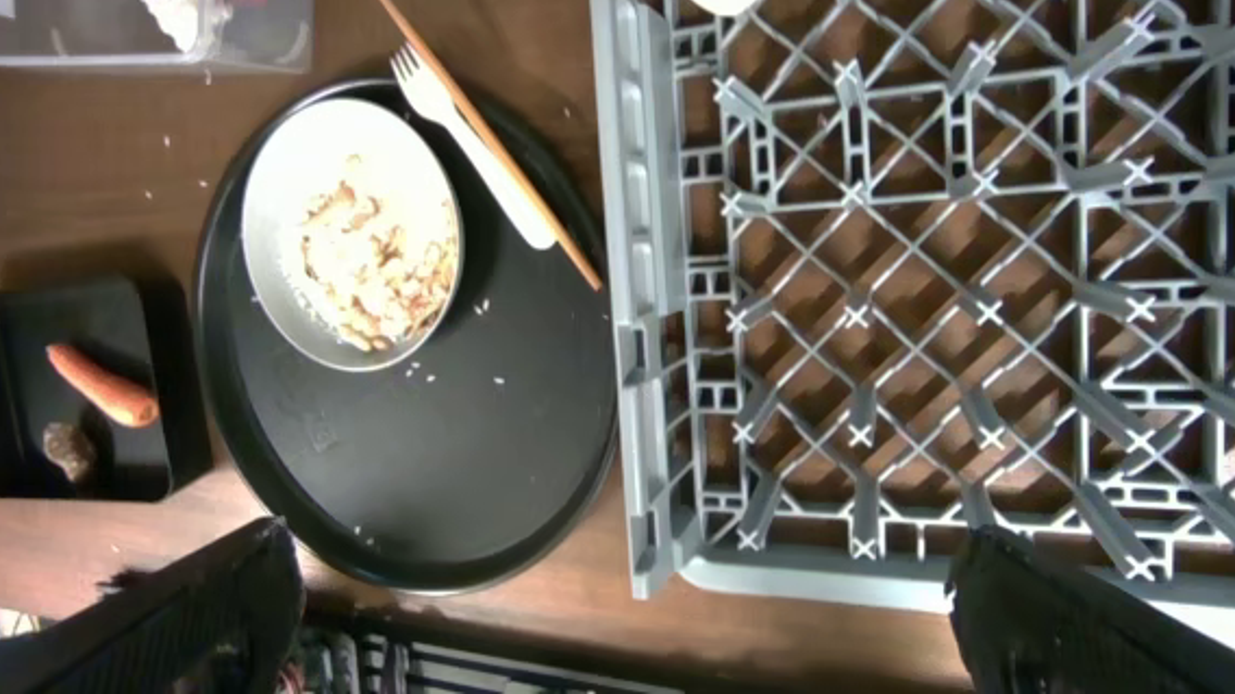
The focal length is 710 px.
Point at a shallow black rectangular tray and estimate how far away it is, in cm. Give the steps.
Pixel: (118, 316)
Opposite edges: (60, 285), (86, 496)
Apparent size = √((86 − 60)² + (496 − 285)²) = 213 px
Physical size ≈ 19.3 cm
Depth = focal length × physical size ÷ apparent size = 710 × 19.3 ÷ 213 = 64.3 cm
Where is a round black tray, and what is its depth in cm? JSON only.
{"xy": [427, 475], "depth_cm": 50.8}
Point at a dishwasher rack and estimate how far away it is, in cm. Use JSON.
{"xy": [968, 314], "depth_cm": 37.1}
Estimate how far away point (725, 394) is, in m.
0.42
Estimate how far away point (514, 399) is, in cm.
47.5
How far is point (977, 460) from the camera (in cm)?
37.8
